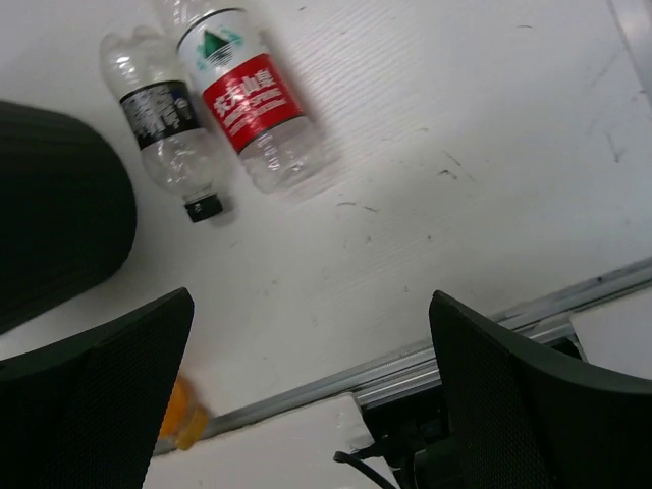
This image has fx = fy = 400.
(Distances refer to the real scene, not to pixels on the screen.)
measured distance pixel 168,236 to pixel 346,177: 7.3 inches
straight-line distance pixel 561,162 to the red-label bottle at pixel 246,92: 9.5 inches
